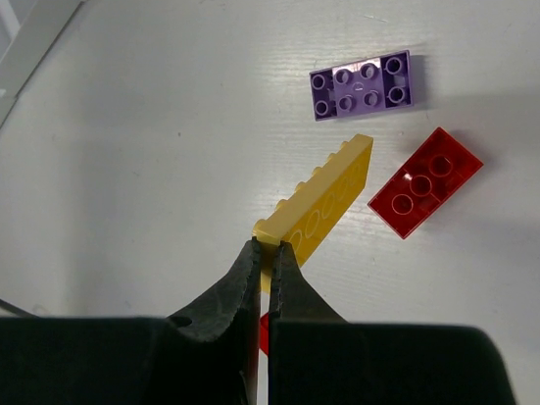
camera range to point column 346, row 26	24 cm
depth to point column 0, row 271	62 cm
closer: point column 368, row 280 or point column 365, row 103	point column 365, row 103
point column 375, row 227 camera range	26 cm
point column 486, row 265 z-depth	23 cm
